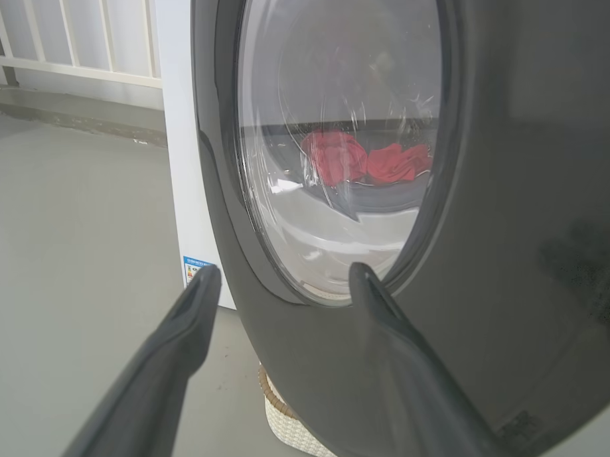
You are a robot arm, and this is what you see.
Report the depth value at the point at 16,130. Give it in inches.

43.8 in

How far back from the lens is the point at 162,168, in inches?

42.4 in

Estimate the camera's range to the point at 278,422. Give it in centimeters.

44.1 cm

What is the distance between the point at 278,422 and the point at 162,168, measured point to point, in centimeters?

91.5 cm

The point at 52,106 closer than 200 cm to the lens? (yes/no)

yes

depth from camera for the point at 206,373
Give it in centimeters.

55.7 cm

